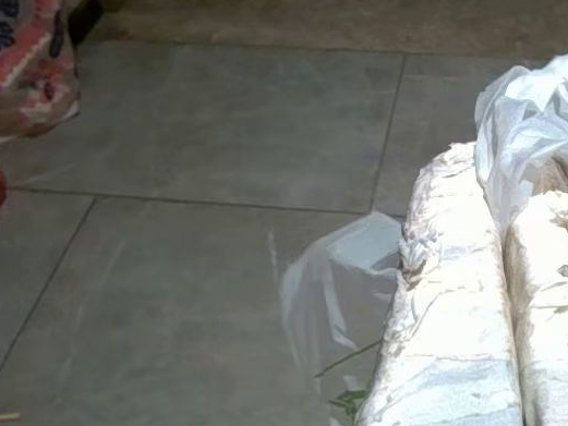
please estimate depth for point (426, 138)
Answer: Looks like 105.8 cm.
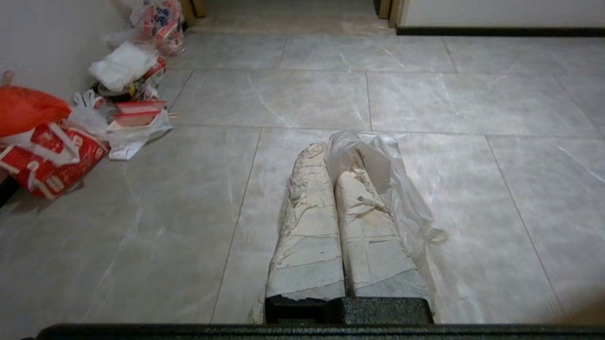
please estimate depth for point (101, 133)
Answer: Looks like 106.2 cm.
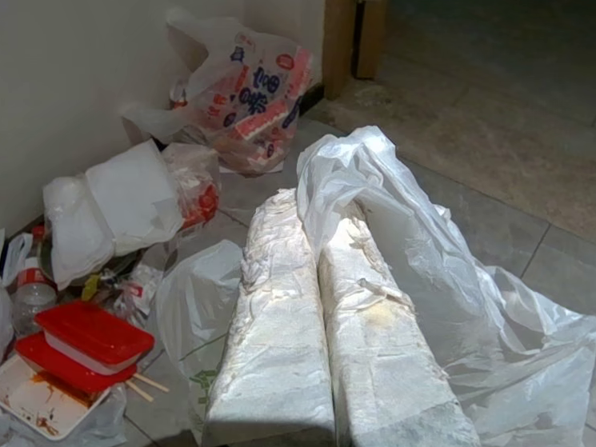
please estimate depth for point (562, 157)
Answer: Looks like 118.1 cm.
